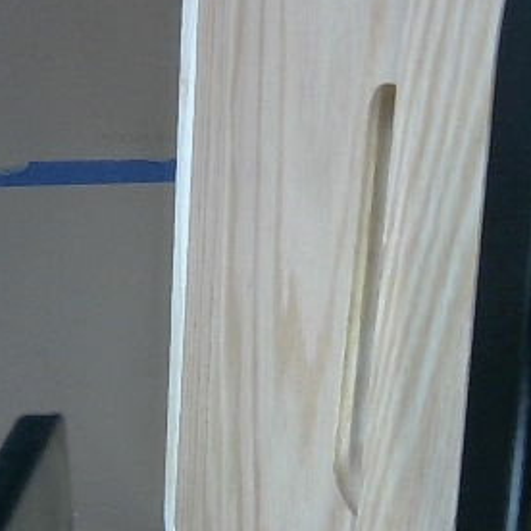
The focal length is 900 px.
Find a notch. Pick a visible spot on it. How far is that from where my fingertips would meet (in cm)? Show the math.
Where the fingertips would meet: pixel (336, 438), depth ≈ 15.9 cm
Notch: pixel (368, 301), depth ≈ 25.0 cm
Ahead = object depth - fingertip depth = 25.0 - 15.9 = 9.1 cm
Right of the fingertips ≈ 1.5 cm
Down from the fingertips ≈ -1.6 cm
Total distance = √(ahead² + right² + down²) = √(9.1² + 1.5² + (-1.6)²) = 9.4 cm
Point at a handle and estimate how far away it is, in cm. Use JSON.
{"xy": [526, 337], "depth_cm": 13.8}
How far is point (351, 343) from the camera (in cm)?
25.8
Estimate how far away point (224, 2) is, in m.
0.328
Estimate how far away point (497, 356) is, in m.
0.144
